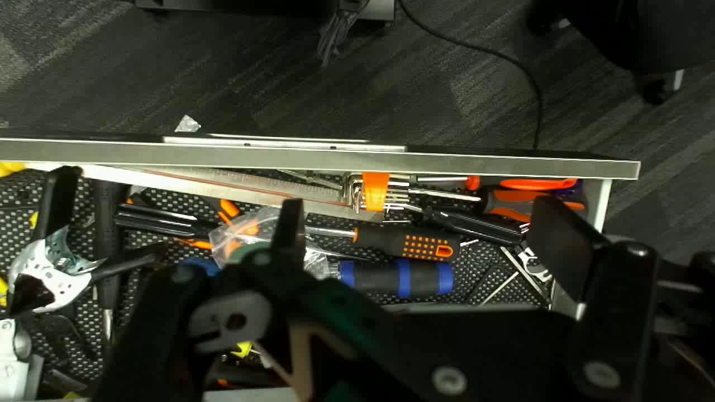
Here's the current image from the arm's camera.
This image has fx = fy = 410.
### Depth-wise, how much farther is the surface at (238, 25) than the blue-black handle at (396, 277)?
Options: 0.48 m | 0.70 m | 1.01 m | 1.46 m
0.70 m

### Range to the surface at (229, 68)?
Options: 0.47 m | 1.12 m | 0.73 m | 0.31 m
1.12 m

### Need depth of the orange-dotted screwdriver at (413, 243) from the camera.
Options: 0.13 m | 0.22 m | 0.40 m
0.40 m

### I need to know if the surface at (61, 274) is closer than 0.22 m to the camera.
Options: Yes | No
No

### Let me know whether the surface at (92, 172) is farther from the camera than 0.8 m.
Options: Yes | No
No

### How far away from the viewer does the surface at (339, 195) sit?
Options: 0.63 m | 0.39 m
0.39 m

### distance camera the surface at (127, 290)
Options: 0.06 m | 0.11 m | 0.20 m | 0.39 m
0.39 m

